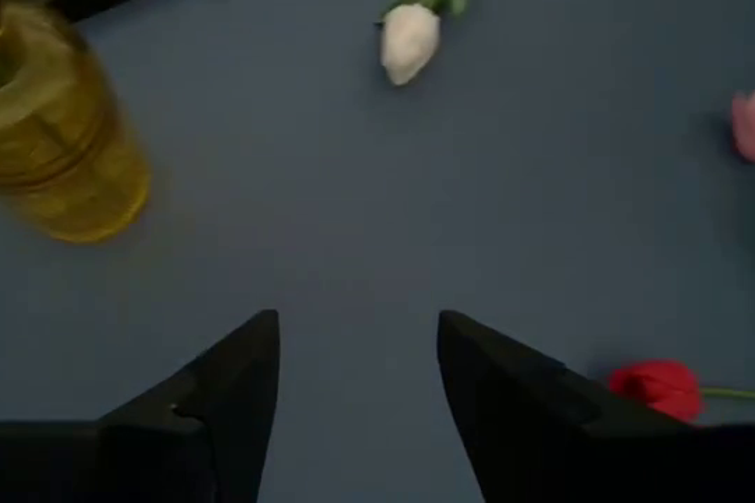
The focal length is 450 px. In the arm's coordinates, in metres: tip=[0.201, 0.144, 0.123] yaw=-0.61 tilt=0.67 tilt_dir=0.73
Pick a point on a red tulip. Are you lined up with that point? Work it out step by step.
Red tulip: pixel (659, 383)
Going straight down, the gripper lands at: (298, 366)
Gap right in the picture ≈ 0.173 m
Gap up in the picture ≈ -0.010 m
Picture right, in the arm's axes = (cos(yaw), sin(yaw)) = (cos(-0.61), sin(-0.61)) = (0.820, -0.573)
Picture up, in the arm's axes = (-sin(yaw), cos(yaw)) = (0.573, 0.820)
Move = gap right * picture right + gap up * picture up = 0.173 * (0.820, -0.573) + (-0.010) * (0.573, 0.820) = (0.136, -0.107) m
Goal = tip + move = (0.201, 0.144) + (0.136, -0.107) = (0.337, 0.037) m
Length of the move = sqrt(0.136^2 + (-0.107)^2) = 0.173 m
Lined up (within 0.02 m)? 0.173 >= 0.02, so no
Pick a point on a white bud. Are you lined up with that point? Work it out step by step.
White bud: pixel (410, 37)
Going straight down, the gripper lands at: (298, 366)
Gap right in the picture ≈ 0.054 m
Gap up in the picture ≈ 0.173 m
Picture right, in the arm's axes = (cos(yaw), sin(yaw)) = (cos(-0.61), sin(-0.61)) = (0.820, -0.573)
Picture up, in the arm's axes = (-sin(yaw), cos(yaw)) = (0.573, 0.820)
Move = gap right * picture right + gap up * picture up = 0.054 * (0.820, -0.573) + 0.173 * (0.573, 0.820) = (0.143, 0.111) m
Goal = tip + move = (0.201, 0.144) + (0.143, 0.111) = (0.344, 0.255) m
Length of the move = sqrt(0.143^2 + 0.111^2) = 0.181 m
Lined up (within 0.02 m)? 0.181 >= 0.02, so no
